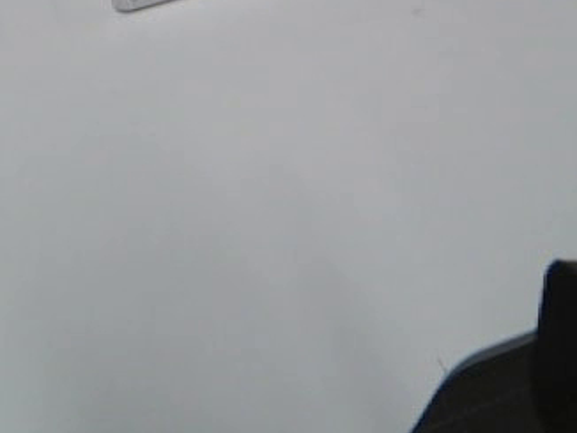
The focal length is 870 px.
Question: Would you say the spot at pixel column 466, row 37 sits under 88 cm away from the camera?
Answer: Yes.

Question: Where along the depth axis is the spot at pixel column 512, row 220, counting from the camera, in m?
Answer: 0.414 m.

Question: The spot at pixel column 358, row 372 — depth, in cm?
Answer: 37.5 cm.

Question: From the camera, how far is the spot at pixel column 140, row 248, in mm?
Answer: 395 mm.

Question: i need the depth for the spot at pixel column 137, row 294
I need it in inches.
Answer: 15.1 in.

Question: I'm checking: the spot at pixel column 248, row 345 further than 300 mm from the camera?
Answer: Yes.

